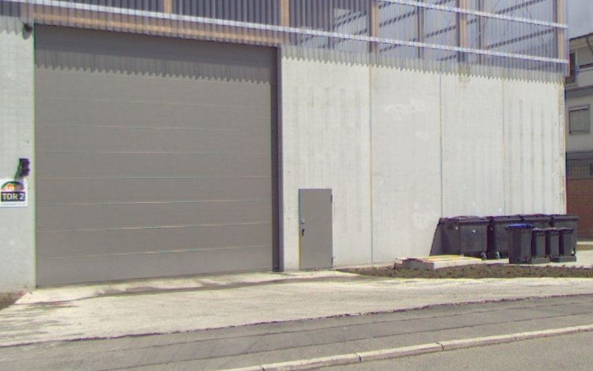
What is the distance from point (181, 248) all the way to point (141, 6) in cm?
595

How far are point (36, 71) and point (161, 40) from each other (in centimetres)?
316

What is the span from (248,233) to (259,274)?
1.51m

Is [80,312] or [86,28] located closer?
[80,312]

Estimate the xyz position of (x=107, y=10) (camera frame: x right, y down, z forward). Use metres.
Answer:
(-4.56, -4.08, 18.06)

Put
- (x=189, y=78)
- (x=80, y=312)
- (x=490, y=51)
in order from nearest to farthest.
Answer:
(x=80, y=312) < (x=189, y=78) < (x=490, y=51)

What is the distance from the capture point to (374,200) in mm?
21470

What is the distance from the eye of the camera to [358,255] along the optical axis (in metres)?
21.3

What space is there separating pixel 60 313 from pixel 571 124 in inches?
1235

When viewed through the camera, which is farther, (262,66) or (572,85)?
(572,85)

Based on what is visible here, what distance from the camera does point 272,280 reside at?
17.1 metres

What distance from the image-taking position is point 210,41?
19577 millimetres

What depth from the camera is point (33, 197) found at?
17.6m

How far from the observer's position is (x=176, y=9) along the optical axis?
18763mm

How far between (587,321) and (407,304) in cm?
227

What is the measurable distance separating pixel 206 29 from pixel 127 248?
5770 millimetres

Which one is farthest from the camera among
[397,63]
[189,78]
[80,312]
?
[397,63]

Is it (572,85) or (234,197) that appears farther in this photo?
(572,85)

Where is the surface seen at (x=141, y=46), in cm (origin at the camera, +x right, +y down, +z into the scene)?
(-389, -340, 1876)

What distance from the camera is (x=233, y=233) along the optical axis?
781 inches

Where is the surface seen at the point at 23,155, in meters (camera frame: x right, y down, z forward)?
(-6.19, -0.65, 17.14)

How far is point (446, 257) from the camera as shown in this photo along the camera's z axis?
2018 centimetres

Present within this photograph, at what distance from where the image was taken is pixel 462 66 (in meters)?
23.0
